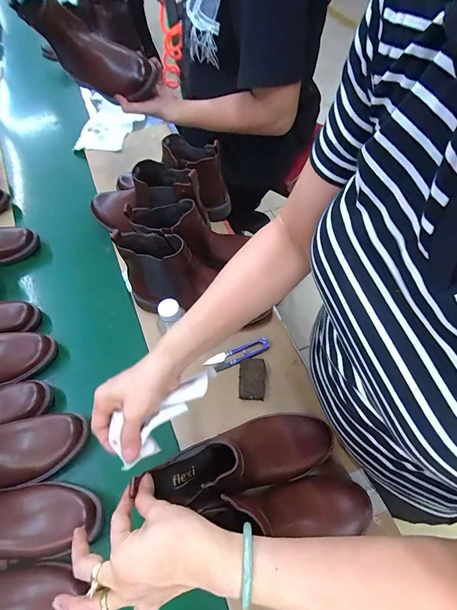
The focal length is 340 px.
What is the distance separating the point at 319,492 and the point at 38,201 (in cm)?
95.2

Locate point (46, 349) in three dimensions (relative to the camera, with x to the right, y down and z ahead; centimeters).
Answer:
(-34.0, 8.3, 62.7)

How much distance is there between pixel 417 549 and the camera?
0.27 metres

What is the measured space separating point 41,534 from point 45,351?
29.4cm

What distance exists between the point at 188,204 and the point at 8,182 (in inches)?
27.25

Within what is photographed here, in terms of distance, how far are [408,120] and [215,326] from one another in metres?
0.26

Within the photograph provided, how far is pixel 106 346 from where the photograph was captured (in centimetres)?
73.8

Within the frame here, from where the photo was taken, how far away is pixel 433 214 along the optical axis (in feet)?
0.64

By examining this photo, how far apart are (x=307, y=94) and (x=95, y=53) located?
1.551ft

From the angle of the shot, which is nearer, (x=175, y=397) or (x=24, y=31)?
(x=175, y=397)

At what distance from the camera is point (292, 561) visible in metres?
0.27

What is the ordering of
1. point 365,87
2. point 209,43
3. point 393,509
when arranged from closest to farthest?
point 365,87
point 393,509
point 209,43

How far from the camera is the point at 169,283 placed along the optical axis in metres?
0.55

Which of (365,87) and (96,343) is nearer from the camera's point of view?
(365,87)

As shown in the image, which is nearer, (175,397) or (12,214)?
(175,397)

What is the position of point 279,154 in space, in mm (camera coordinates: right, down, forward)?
(130, -383, 856)

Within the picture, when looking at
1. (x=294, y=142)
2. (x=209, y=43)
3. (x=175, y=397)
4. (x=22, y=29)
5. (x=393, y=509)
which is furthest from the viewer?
(x=22, y=29)

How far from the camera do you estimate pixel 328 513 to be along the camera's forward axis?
0.43m

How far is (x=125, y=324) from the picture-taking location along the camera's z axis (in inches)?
29.31

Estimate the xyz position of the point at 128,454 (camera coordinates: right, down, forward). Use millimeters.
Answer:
(-109, 161, 363)

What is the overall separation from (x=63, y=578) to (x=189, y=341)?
375 millimetres

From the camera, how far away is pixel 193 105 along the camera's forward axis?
26.62 inches

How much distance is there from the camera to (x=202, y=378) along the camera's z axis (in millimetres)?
405
